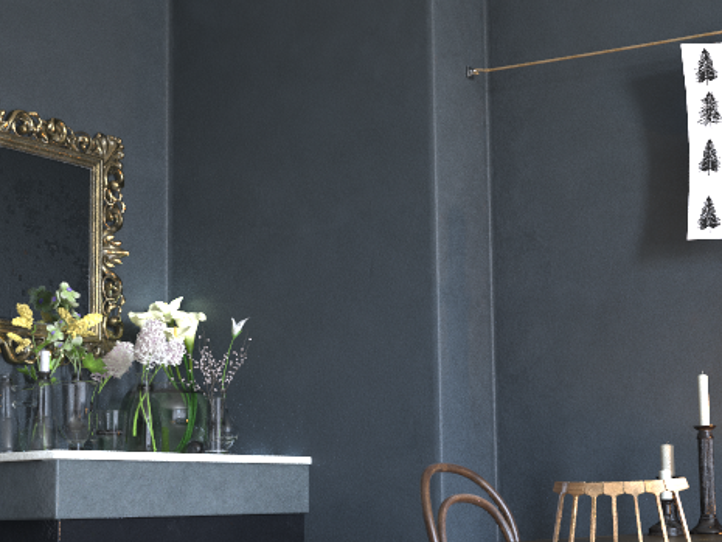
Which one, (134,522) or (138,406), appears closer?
(134,522)

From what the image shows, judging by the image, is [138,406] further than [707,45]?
Yes

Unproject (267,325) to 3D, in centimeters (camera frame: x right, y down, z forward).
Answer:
(-30, 18, 444)

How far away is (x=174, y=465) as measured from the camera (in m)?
3.81

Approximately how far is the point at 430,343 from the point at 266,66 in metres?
1.15

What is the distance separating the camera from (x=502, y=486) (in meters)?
4.18

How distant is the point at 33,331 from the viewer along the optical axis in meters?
4.09

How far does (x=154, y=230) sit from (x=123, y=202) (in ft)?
0.63

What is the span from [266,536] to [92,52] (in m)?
1.68

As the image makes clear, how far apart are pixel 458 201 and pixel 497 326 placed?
411mm

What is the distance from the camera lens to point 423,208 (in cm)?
412

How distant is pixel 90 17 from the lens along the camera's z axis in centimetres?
460

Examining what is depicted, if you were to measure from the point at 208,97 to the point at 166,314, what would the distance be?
2.47 feet

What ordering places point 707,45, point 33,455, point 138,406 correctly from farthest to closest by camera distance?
point 138,406 > point 707,45 > point 33,455

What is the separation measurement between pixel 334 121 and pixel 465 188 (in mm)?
476

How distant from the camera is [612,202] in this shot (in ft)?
13.4

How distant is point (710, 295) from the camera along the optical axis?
385cm

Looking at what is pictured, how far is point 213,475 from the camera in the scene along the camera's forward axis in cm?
393

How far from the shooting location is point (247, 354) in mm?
4473

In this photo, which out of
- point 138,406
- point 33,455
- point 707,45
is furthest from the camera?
point 138,406

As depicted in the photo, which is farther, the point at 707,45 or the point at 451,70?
the point at 451,70

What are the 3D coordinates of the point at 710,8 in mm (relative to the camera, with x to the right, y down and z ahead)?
(1012, -760, 3967)

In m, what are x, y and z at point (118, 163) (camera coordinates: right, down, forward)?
(-0.78, -0.35, 4.58)
